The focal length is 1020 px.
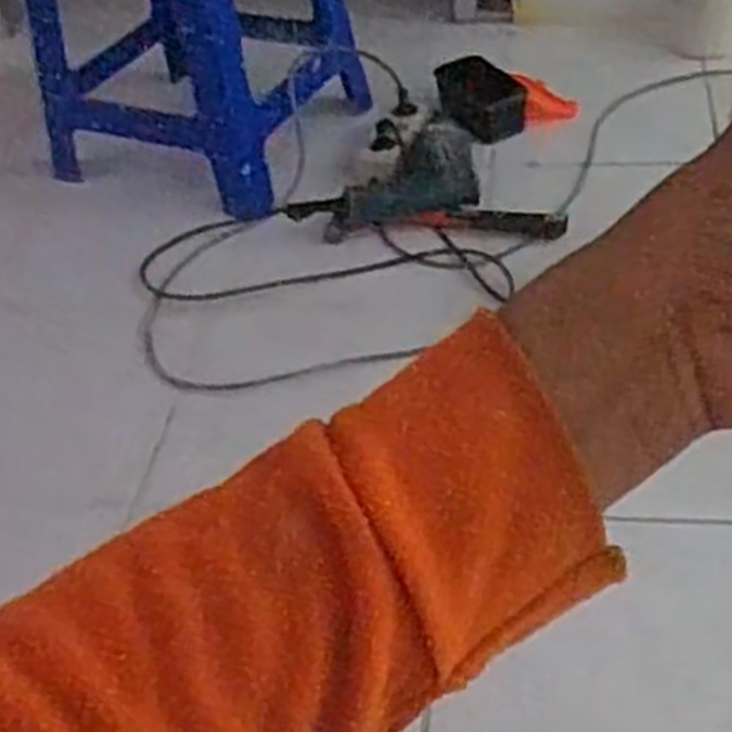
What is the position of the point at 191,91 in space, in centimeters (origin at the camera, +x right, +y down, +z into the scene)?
(-22.2, -35.1, 134.2)

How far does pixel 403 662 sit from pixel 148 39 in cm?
123.7

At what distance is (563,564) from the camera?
26.2 centimetres

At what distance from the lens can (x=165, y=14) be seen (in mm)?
1319

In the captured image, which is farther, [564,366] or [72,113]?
[72,113]

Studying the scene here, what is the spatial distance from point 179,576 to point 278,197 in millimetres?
1110

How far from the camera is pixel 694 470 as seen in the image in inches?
35.94

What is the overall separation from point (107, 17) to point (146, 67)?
0.244 feet

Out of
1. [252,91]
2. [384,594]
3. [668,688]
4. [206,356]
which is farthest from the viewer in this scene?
[252,91]

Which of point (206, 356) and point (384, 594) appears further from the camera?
point (206, 356)

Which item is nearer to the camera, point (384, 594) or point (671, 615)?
point (384, 594)

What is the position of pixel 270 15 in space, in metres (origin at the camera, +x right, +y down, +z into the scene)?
(-0.122, -0.452, 1.350)

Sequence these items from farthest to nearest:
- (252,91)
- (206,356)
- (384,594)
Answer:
(252,91), (206,356), (384,594)

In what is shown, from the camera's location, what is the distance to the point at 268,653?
0.805 ft

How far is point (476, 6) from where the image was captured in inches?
65.29

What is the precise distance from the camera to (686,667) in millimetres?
775

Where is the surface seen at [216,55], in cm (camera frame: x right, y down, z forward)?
(-18.4, -38.6, 130.5)

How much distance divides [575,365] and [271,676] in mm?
105

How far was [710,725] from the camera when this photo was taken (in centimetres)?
74.0

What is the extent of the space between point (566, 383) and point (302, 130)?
113.7 cm

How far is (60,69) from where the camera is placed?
4.475ft

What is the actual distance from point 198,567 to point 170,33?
119.5 centimetres

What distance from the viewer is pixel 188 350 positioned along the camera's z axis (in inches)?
46.07
